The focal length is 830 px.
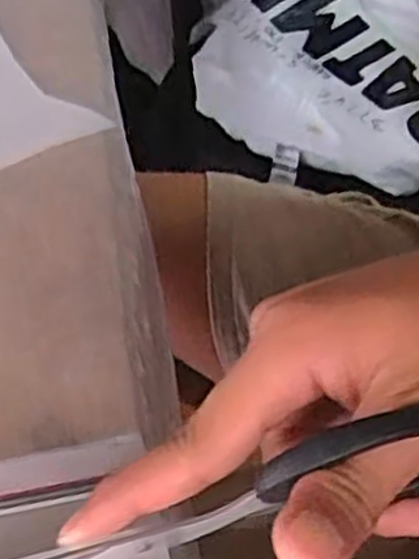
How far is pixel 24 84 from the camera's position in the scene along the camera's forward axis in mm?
384

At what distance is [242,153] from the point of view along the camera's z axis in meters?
0.847

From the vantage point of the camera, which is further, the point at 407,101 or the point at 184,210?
the point at 407,101

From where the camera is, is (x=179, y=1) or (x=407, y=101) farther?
(x=179, y=1)

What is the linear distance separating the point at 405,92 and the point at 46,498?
689 mm

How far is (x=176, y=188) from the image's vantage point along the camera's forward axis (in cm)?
46.9

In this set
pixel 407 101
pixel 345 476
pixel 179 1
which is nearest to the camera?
pixel 345 476

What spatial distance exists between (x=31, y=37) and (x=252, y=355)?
0.811 ft

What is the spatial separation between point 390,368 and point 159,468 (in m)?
0.069

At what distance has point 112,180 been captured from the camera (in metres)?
0.344

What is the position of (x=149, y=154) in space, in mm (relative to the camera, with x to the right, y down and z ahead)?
(-61, -126, 868)

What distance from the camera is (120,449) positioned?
0.849 ft

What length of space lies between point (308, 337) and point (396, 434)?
0.035 meters

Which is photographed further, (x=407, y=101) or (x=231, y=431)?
(x=407, y=101)

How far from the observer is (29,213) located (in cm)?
33.2

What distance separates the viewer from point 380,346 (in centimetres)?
21.6

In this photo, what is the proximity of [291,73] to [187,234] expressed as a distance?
0.451 m

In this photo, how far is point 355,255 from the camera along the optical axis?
1.545 ft

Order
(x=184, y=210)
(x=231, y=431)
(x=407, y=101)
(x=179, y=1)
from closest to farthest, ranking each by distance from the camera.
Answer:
1. (x=231, y=431)
2. (x=184, y=210)
3. (x=407, y=101)
4. (x=179, y=1)

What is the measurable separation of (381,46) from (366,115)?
0.113 m

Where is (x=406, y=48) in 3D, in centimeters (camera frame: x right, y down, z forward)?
(20.9, -24.1, 88.8)

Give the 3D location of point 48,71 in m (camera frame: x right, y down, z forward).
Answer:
(-0.072, -0.094, 0.391)

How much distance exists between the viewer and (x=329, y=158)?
0.816 meters
